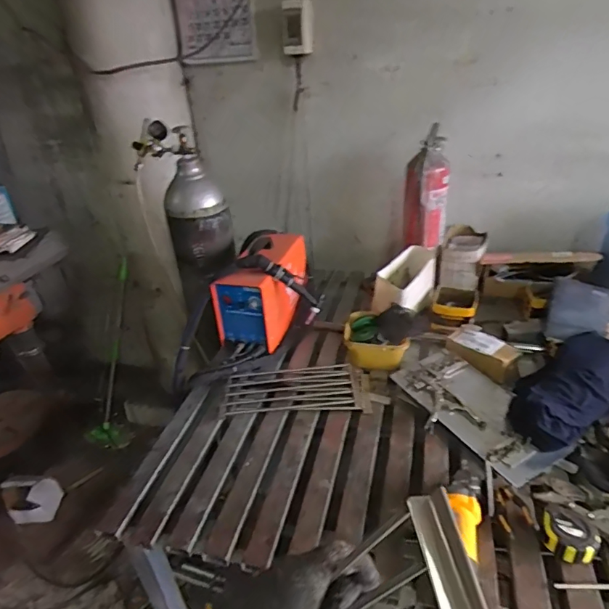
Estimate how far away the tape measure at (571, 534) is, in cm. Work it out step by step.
Opposite edges: (544, 539), (601, 539)
True size ≈ 10.1 cm
Size in pixels = 601 - 544 = 57 px
Focal length ≈ 460 px
Depth = focal length * true size / size in pixels = 460 * 10.1 / 57 = 81.5 cm
